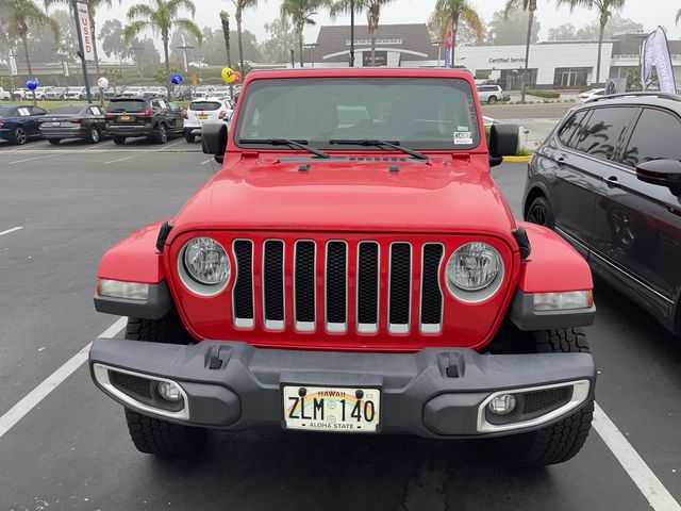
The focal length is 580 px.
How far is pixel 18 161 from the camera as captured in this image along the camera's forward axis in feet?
54.6

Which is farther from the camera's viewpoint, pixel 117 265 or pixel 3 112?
pixel 3 112

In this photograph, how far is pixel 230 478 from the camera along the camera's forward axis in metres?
2.86

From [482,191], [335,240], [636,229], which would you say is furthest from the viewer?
[636,229]

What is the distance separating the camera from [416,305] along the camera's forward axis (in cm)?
236

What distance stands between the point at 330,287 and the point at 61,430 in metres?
1.96

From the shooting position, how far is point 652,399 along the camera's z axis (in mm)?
3551

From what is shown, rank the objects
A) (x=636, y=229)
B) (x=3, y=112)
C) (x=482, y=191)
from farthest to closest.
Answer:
(x=3, y=112) → (x=636, y=229) → (x=482, y=191)

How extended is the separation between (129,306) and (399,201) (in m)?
1.23

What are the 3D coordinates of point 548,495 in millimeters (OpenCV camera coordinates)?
(976, 1126, 2730)

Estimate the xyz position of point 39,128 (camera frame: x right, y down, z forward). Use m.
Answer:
(-10.96, -4.64, 21.22)

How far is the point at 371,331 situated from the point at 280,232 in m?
0.56

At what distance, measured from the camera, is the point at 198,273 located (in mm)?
2439

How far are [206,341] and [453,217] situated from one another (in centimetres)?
112

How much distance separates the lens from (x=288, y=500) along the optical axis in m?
2.71

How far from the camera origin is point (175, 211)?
934cm

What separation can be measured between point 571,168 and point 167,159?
533 inches

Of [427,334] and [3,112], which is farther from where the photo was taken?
[3,112]

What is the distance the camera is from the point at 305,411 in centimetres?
224

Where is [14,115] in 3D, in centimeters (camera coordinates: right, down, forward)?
(-1174, -504, 2095)

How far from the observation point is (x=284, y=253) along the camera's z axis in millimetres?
2330

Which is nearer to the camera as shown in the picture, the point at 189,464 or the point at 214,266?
the point at 214,266

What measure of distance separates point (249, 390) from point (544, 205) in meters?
4.52
